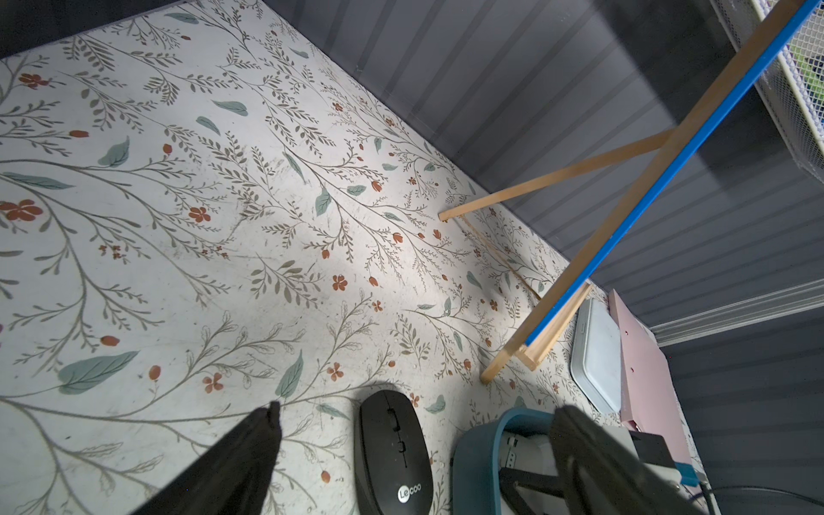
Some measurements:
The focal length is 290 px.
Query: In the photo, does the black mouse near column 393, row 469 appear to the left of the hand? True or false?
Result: True
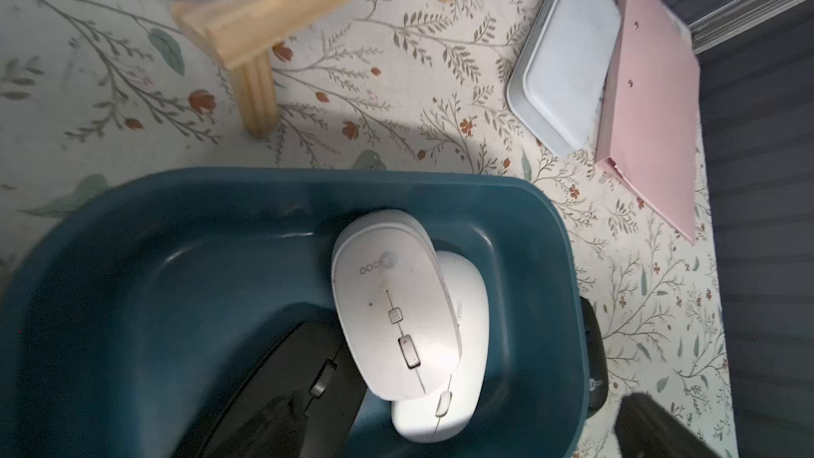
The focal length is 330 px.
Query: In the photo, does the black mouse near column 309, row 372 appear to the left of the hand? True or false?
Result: True
